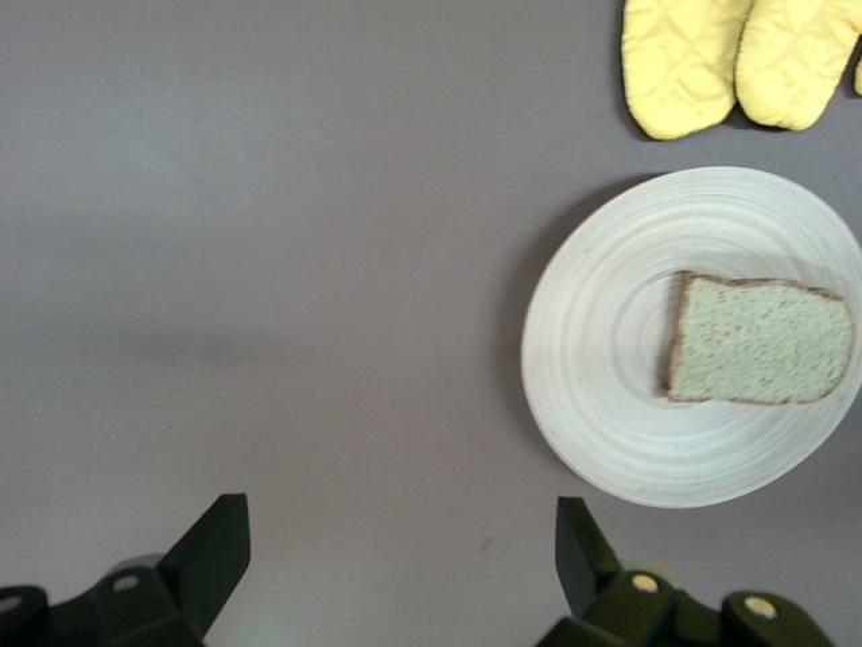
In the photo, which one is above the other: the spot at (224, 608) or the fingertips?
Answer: The fingertips
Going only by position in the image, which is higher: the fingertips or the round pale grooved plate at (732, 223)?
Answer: The round pale grooved plate at (732, 223)
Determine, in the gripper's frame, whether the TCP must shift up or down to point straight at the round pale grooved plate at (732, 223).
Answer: Up
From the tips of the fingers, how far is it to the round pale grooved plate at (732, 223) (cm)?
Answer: About 39.8 centimeters
